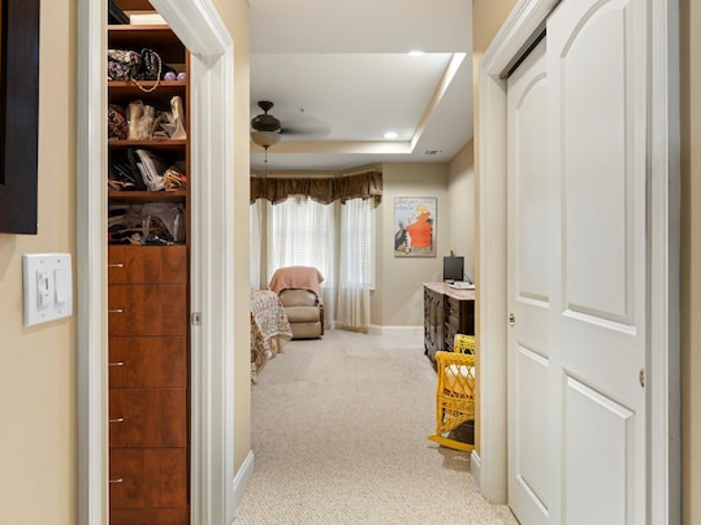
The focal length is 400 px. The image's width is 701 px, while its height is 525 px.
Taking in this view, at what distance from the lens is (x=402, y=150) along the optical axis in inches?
228

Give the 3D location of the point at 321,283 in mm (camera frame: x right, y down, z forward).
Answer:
(-461, 347, 6558)

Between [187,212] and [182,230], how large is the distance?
0.17 meters

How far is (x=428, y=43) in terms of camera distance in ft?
8.56

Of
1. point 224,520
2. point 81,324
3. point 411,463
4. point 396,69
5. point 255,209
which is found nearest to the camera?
point 81,324

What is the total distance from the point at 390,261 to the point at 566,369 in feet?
16.2

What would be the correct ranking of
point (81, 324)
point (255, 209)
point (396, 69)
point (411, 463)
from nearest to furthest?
1. point (81, 324)
2. point (411, 463)
3. point (396, 69)
4. point (255, 209)

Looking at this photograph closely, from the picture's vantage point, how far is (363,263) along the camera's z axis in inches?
254

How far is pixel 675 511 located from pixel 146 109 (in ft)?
7.55

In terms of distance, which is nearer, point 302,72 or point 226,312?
point 226,312

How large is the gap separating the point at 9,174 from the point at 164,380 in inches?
52.7

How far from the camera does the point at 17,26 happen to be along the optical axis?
63 cm

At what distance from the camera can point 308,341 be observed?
5.76 m

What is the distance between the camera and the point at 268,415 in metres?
3.02

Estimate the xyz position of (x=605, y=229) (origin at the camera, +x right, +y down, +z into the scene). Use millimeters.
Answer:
(722, -94, 1126)

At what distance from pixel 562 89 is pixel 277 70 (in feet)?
9.30

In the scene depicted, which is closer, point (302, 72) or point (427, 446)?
point (427, 446)

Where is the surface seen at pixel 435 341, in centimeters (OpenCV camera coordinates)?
(92, 85, 436)

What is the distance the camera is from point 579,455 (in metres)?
1.25

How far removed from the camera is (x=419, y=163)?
6236 mm

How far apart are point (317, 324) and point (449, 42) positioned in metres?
4.11

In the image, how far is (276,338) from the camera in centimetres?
491

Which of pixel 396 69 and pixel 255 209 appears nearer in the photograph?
pixel 396 69
